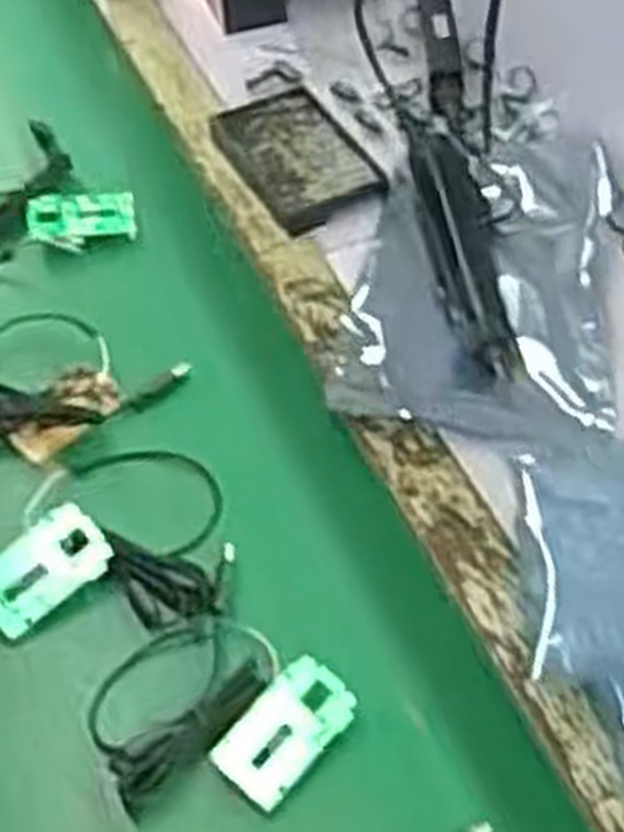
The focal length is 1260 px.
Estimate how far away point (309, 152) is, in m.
0.999
